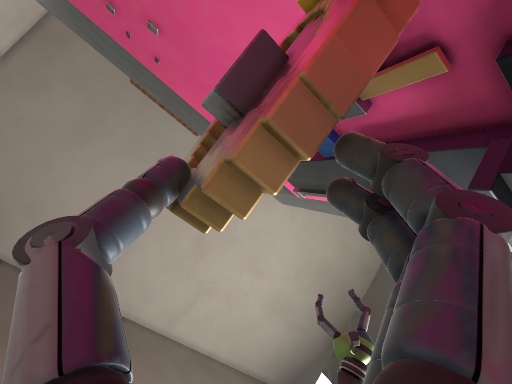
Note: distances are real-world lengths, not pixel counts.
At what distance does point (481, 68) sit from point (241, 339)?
6.924 feet

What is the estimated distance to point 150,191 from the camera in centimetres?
10.4

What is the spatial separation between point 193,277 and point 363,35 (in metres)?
1.867

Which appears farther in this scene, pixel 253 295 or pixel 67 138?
pixel 253 295

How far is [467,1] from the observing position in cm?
20.9

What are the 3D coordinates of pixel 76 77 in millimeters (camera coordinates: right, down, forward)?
(-992, -633, 1466)

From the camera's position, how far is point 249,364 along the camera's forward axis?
199.0cm

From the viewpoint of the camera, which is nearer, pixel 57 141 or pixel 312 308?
pixel 57 141

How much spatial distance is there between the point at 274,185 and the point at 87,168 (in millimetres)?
1722

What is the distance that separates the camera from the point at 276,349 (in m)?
2.075

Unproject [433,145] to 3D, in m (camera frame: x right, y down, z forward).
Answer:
(0.224, -0.059, 0.335)

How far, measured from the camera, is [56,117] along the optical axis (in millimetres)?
1442

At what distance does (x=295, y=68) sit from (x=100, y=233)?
85 millimetres

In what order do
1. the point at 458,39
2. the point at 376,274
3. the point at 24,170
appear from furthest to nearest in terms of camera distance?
the point at 376,274 → the point at 24,170 → the point at 458,39

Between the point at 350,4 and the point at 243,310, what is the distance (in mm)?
2081

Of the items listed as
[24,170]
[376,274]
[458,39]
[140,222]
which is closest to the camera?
[140,222]

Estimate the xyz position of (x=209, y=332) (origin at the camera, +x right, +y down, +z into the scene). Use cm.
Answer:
(-32.5, 98.1, 185.3)

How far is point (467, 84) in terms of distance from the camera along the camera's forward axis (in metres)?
0.264

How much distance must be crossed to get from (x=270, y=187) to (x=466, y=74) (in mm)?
281

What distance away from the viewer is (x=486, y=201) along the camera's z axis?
69 mm

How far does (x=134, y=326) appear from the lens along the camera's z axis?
1.611 metres

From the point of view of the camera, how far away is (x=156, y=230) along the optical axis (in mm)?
1677
